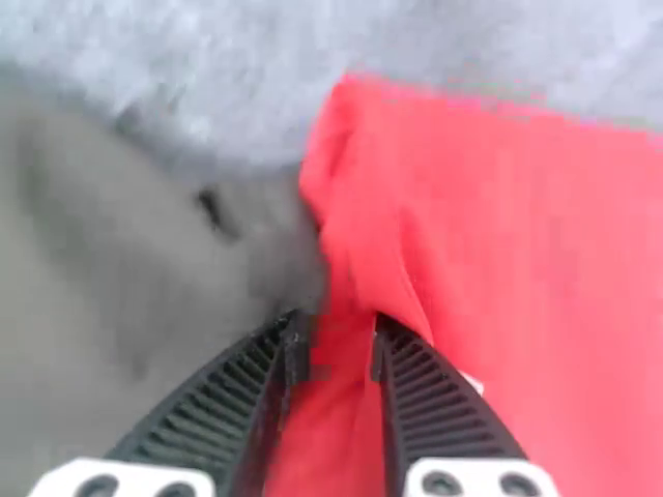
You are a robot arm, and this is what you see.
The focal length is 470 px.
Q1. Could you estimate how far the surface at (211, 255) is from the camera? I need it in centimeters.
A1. 13.5 cm

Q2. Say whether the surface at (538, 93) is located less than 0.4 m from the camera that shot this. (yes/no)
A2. yes

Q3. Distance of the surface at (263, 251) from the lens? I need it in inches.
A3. 5.5 in

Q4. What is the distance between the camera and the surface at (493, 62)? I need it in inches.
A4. 6.4 in

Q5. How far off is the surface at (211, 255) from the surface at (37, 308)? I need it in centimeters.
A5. 4.7 cm

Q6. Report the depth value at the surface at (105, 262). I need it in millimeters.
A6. 130 mm

